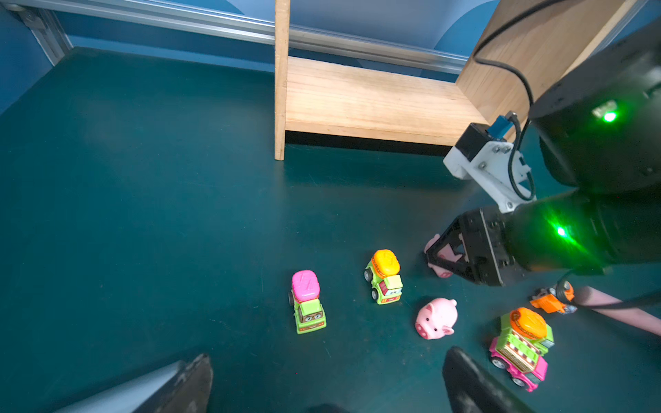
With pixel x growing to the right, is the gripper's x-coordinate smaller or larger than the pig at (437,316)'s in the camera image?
Smaller.
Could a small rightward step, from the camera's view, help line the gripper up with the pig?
Yes.
